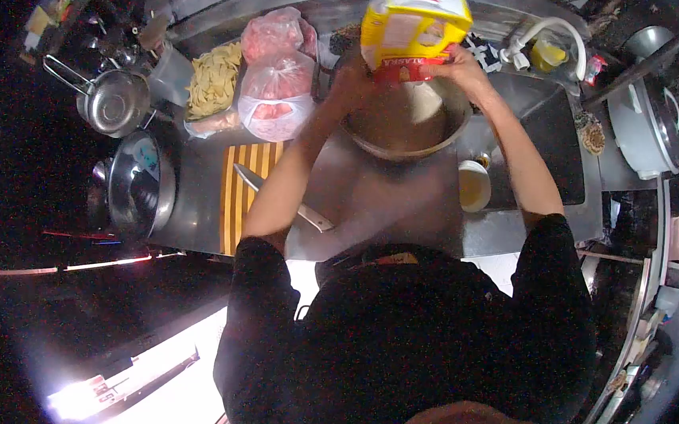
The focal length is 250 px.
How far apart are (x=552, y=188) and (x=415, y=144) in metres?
0.34

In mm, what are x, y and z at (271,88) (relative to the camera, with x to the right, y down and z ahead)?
(-139, -239, 424)

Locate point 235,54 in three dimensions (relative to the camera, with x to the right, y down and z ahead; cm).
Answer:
(-29.6, -42.1, 52.2)

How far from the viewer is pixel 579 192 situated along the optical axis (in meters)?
0.47

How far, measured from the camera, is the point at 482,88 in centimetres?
27.9

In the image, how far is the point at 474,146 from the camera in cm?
84.9

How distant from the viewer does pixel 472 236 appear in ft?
1.71

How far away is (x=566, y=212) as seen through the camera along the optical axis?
48.0 centimetres

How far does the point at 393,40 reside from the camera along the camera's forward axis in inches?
10.51

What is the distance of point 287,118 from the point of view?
0.47 meters

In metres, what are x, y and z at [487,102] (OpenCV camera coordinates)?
(0.214, -0.158, 0.281)

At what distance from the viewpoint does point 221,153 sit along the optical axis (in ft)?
2.16

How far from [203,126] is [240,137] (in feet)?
0.48

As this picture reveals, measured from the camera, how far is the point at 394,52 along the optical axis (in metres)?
0.30
